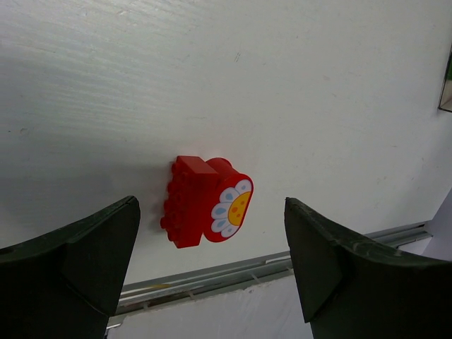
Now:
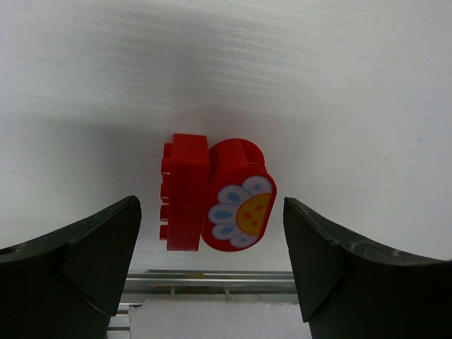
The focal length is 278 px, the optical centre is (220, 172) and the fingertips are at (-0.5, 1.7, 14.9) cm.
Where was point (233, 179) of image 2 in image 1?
[231, 182]
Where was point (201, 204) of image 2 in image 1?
[208, 204]
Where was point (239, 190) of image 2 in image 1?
[233, 191]
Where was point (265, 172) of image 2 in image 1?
[247, 176]
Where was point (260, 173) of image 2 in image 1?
[246, 177]
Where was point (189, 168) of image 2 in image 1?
[206, 177]
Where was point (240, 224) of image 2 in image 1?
[229, 218]
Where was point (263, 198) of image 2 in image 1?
[245, 195]
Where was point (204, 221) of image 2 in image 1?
[207, 218]
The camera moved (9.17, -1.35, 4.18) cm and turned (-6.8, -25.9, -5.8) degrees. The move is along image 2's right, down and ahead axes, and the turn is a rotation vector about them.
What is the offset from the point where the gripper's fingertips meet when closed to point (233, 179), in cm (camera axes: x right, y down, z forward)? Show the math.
Same point in image 1: (231, 182)
Lens distortion: small
Corrected for the turn = (231, 182) rotated by (6.8, 25.9, 5.8) degrees = (370, 156)
Disparity in x = 370 - 233 = 137 px
Pixels from centre = 370 - 220 = 150 px
Depth = (focal length * move right - pixels from centre * move ahead) / disparity = (278 * 9.17 - 150 * 4.18) / 137 = (2549.26 - 627) / 137 = 1922.26 / 137 = 14.0 cm
Right of the camera = (x - centre x) * depth / focal length = (233 - 220) * 14.0 / 278 = 0.7 cm
Down from the camera = (y - centre y) * depth / focal length = (179 - 172) * 14.0 / 278 = 0.4 cm
Offset = (right, down, depth) - fingertips = (0.7, 0.4, 14.0) - (-0.5, 1.7, 14.9) = (1.2, -1.3, -0.9) cm
Between the fingers? maybe
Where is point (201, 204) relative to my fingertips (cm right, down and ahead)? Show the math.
Same point in image 1: (208, 204)
Lens distortion: small
Corrected for the turn = (208, 204) rotated by (6.8, 25.9, 5.8) degrees = (338, 177)
Disparity in x = 338 - 201 = 137 px
Pixels from centre = 338 - 220 = 118 px
Depth = (focal length * move right - pixels from centre * move ahead) / disparity = (278 * 9.17 - 118 * 4.18) / 137 = (2549.26 - 493.24) / 137 = 2056.02 / 137 = 15.0 cm
Right of the camera = (x - centre x) * depth / focal length = (201 - 220) * 15.0 / 278 = -1.0 cm
Down from the camera = (y - centre y) * depth / focal length = (204 - 172) * 15.0 / 278 = 1.7 cm
Offset = (right, down, depth) - fingertips = (-1.0, 1.7, 15.0) - (-0.5, 1.7, 14.9) = (-0.5, 0.0, 0.1) cm
Between the fingers? yes
